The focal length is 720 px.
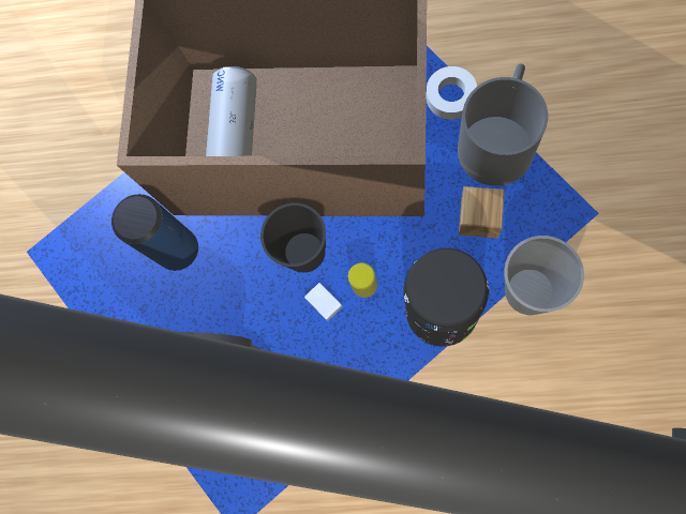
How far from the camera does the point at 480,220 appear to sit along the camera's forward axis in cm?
78.4

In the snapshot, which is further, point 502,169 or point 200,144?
point 200,144

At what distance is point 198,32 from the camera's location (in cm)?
82.3

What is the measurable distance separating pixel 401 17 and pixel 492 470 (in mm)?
548

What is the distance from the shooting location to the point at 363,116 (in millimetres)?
871

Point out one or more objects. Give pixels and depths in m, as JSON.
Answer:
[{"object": "jar", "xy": [445, 296], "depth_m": 0.665}, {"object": "mug", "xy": [501, 129], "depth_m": 0.849}, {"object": "cylinder", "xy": [362, 280], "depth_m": 0.774}, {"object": "cube", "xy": [481, 212], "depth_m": 0.786}]

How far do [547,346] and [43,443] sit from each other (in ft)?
1.89

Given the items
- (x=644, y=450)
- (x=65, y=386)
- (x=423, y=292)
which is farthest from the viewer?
(x=423, y=292)

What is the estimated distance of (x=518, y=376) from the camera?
0.79 m

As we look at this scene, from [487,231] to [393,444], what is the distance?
1.556ft

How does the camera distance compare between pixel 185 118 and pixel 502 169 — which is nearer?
pixel 502 169

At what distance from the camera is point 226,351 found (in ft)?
1.20

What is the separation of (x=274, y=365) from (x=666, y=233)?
0.59 m

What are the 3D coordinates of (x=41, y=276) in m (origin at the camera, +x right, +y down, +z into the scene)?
(-0.363, 0.024, 0.869)

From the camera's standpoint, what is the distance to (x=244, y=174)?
0.72 meters

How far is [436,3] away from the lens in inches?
35.44

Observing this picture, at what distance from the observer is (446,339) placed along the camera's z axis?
73.7 centimetres

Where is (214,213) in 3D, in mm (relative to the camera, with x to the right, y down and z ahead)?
(-152, -52, 856)
